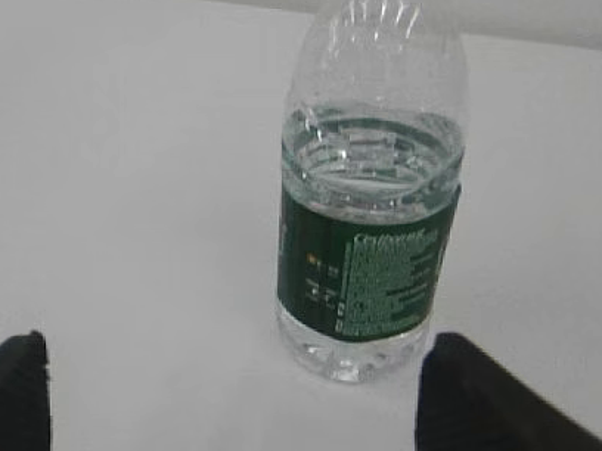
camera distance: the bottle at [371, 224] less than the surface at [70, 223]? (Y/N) Y
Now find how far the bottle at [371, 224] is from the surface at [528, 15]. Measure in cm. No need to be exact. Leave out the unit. 38
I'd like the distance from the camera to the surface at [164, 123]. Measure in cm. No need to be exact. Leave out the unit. 43
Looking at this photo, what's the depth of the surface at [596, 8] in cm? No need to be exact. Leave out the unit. 53
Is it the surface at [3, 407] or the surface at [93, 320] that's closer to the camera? surface at [3, 407]
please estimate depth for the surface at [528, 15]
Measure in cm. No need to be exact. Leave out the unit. 55
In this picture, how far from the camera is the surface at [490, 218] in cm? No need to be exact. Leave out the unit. 37
